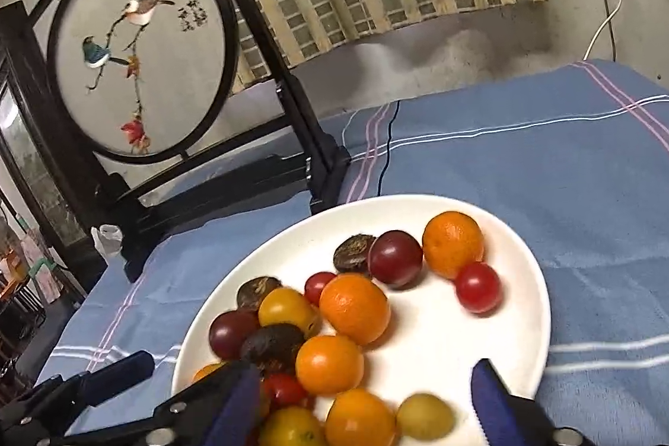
Operator: If this picture were rotated 180 degrees, would the red tomato seen at x=477, y=282 end up to the left or right of the orange seen at x=356, y=306?
Robot: Left.
Operator: A cursor meant for the orange seen at x=356, y=306 was placed on the red tomato seen at x=477, y=282 by mistake. Which direction, as seen in this photo, corrects it: right or left?
Robot: Left.
Operator: Should a rope on the plate seen at x=435, y=344 be pulled leftwards to centre it in the frame?
Robot: Yes.
